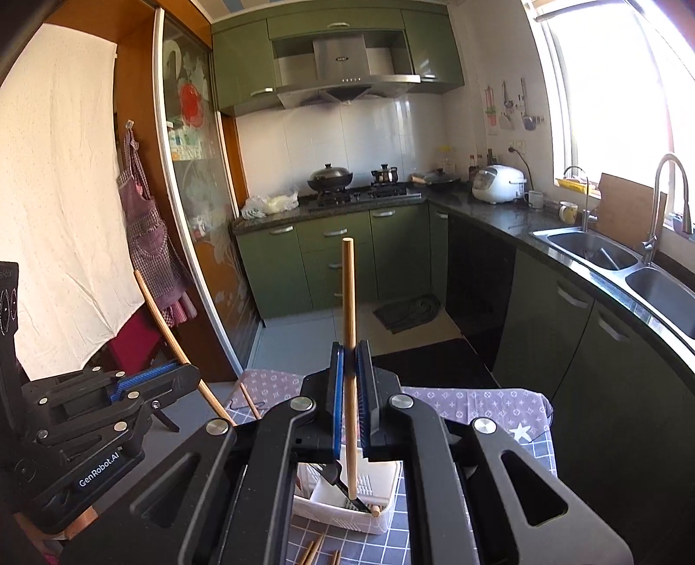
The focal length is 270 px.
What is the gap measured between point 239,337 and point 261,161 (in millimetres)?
1372

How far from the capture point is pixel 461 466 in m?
0.062

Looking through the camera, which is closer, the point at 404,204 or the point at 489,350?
the point at 489,350

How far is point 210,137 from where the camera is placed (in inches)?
53.19

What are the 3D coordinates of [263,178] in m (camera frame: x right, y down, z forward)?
(-0.666, -0.874, 1.963)

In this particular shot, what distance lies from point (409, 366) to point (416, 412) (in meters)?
1.464

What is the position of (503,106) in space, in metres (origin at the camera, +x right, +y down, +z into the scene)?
(1.020, -1.165, 1.211)

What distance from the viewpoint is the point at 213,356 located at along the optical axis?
4.506 feet

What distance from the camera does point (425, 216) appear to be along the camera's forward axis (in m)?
1.680

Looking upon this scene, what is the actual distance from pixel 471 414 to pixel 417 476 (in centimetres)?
41.2

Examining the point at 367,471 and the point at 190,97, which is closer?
the point at 367,471

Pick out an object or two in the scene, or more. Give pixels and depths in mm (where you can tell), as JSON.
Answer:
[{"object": "white slotted basket", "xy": [346, 513], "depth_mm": 163}, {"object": "dark utensil", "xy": [343, 487]}]

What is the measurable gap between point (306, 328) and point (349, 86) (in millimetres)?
1712

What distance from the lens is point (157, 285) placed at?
103.9 cm

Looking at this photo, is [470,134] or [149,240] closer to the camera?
[149,240]

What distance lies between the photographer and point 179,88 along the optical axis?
0.903 meters

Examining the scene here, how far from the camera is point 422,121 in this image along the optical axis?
1868mm

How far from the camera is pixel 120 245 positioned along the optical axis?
0.876 metres
